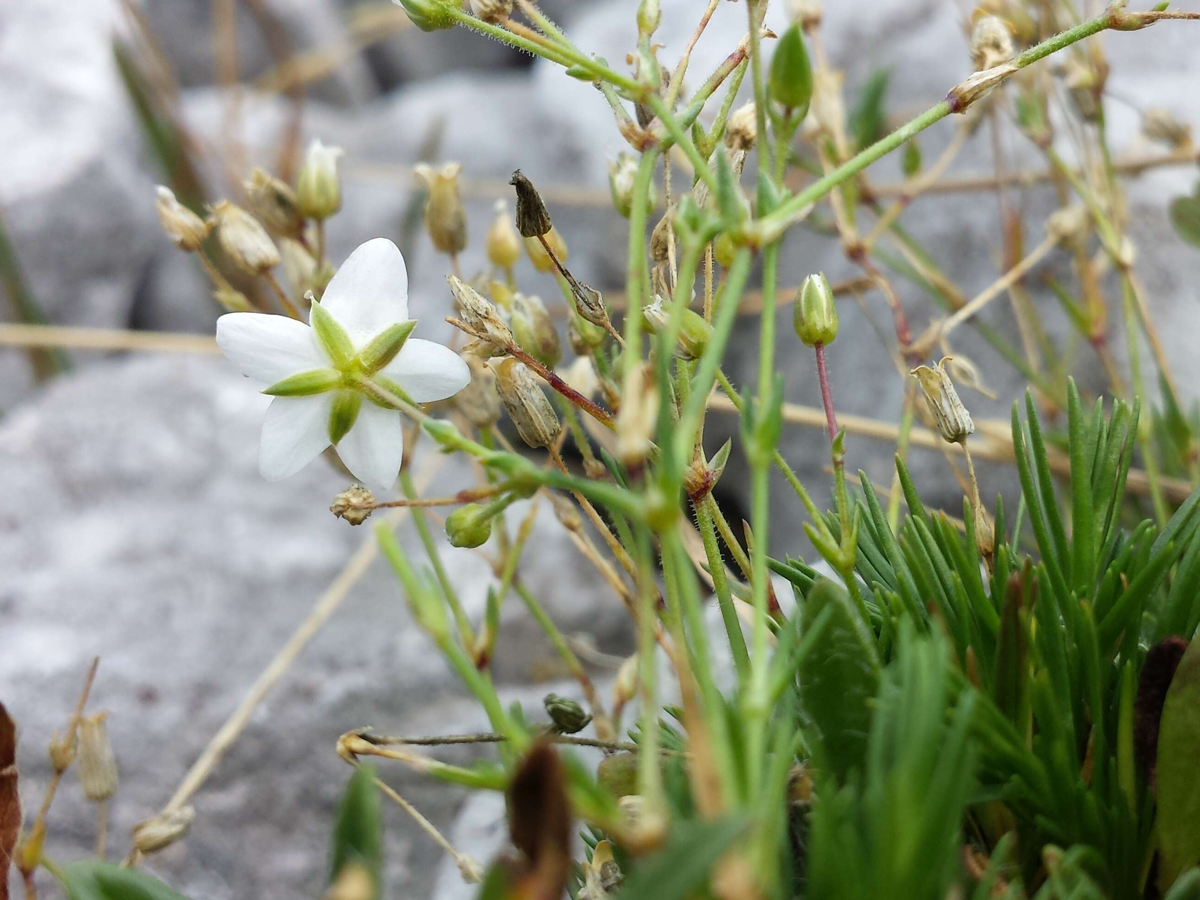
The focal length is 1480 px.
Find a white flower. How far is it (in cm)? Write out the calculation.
Pixel: (343, 371)
Endpoints: (267, 479), (407, 270)
Size in the image = √((407 - 267)² + (479 - 270)²) = 252 px
True size ≈ 1.4 cm
Depth = focal length × true size / size in the image = 1480 × 1.4 / 252 = 8.2 cm
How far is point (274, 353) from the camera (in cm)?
8.4
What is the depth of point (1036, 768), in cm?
7.6
